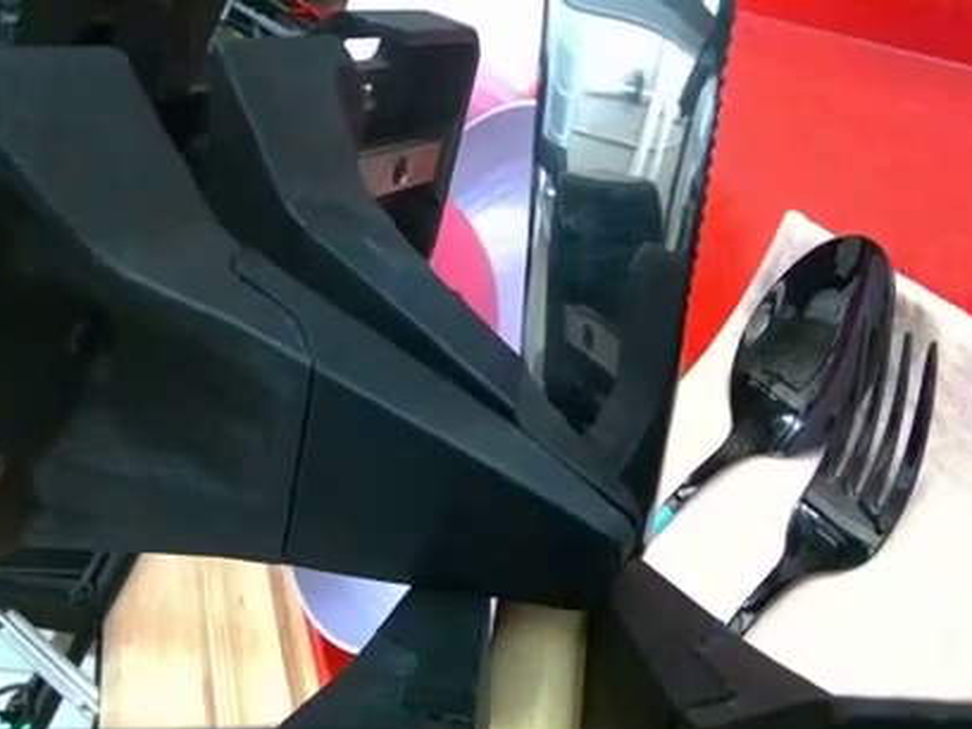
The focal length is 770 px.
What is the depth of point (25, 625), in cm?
77.7
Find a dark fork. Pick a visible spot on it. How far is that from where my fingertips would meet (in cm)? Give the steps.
Where the fingertips would meet: at (519, 563), depth: about 10.9 cm
Dark fork: at (849, 511), depth: about 19.9 cm
Forward = object depth - fingertip depth = 19.9 - 10.9 = 9.0 cm
Right of the fingertips: about 9.4 cm
Down from the fingertips: about 0.2 cm
Straight-line distance = sqrt(forward^2 + right^2 + down^2) = sqrt(9.0^2 + 9.4^2 + 0.2^2) = 13.0 cm
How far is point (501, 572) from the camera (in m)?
0.08
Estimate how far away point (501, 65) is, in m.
0.38
